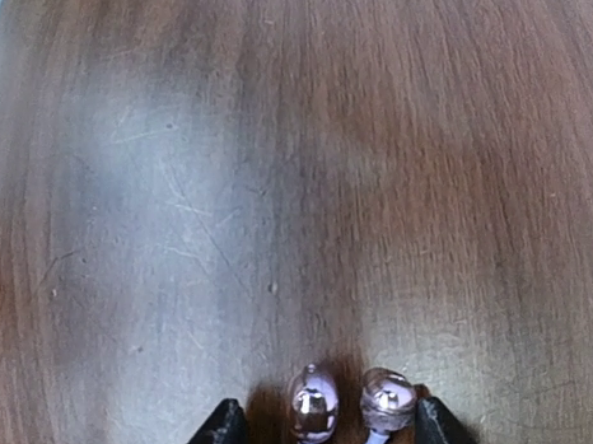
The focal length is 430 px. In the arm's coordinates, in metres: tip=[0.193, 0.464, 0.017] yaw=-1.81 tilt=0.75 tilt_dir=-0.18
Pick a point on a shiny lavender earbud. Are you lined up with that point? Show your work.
Shiny lavender earbud: at (388, 400)
Going straight down, the gripper lands at: (330, 421)
Gap right in the image ≈ 0.014 m
Gap up in the image ≈ 0.005 m
Image right, in the arm's axes = (cos(yaw), sin(yaw)) = (cos(-1.81), sin(-1.81)) = (-0.237, -0.972)
Image up, in the arm's axes = (-sin(yaw), cos(yaw)) = (0.972, -0.237)
Move = gap right * image right + gap up * image up = 0.014 * (-0.237, -0.972) + 0.005 * (0.972, -0.237) = (0.002, -0.015) m
Goal = tip + move = (0.193, 0.464) + (0.002, -0.015) = (0.195, 0.449) m
Distance to move = sqrt(0.002^2 + (-0.015)^2) = 0.015 m
Lined up (within 0.02 m)? 0.015 < 0.02, so yes
